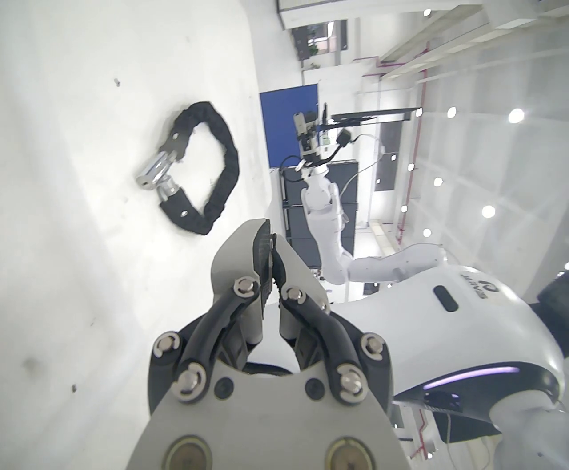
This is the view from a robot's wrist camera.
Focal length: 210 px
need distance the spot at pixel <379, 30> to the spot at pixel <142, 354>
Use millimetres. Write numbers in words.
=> Eight thousand forty-nine millimetres.
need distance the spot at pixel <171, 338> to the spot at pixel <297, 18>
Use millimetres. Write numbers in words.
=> Six thousand three hundred twenty-one millimetres.
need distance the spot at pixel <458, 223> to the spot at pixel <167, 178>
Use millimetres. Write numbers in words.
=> Six thousand two millimetres.
